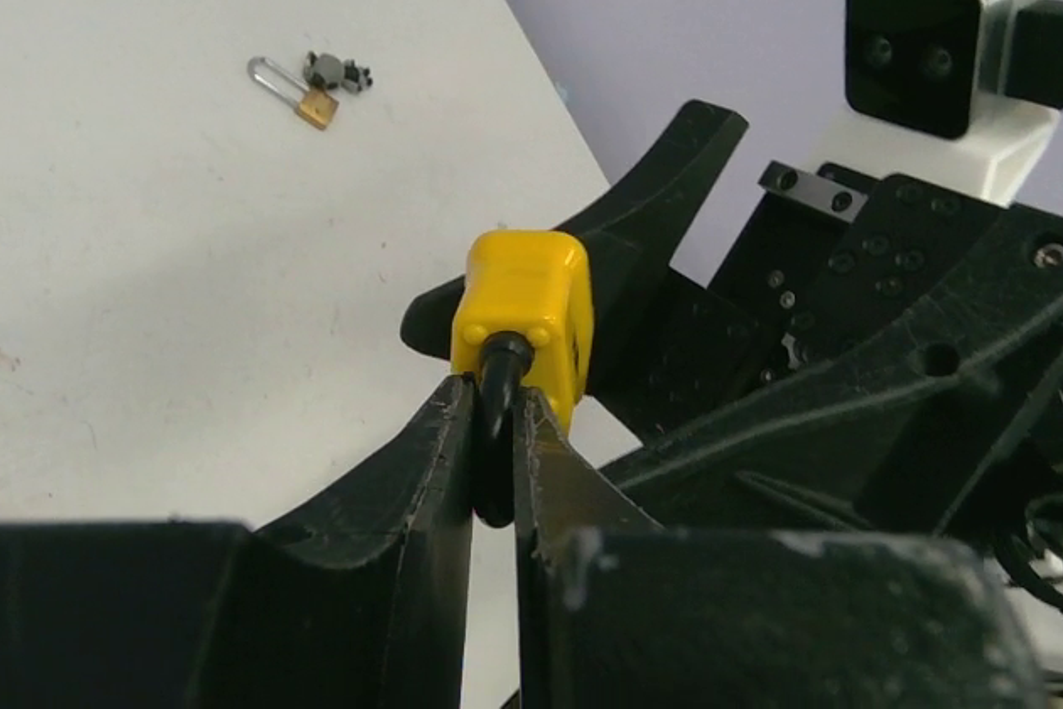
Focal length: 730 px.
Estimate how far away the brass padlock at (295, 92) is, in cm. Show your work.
True size ≈ 7.3 cm
Edge pixels: (250, 63), (332, 117)
Apparent size = sqrt((332 - 250)^2 + (117 - 63)^2) = 98 px
Depth = focal length * true size / apparent size = 730 * 7.3 / 98 = 54.4 cm
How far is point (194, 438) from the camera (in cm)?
45.1
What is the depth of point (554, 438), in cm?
11.0
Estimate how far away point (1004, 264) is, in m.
0.149
